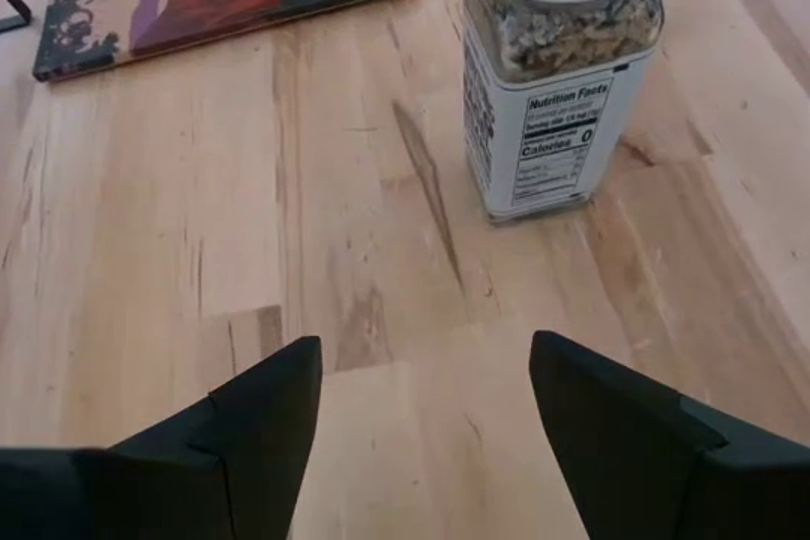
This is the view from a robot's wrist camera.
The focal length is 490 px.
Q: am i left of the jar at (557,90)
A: yes
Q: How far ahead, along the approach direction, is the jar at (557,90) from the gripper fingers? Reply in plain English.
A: Looking down the gripper's axis, the fingertips are behind the jar at (557,90) by 4.1 centimeters.
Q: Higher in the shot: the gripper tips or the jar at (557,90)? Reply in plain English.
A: The jar at (557,90) is higher in the shot.
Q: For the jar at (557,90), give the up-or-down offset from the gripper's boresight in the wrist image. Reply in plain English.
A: The gripper's vertical error to the jar at (557,90), expressed in its own frame, is 5.7 centimeters up.
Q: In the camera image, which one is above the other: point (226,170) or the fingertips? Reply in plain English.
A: Point (226,170) appears above the fingertips in the camera image.
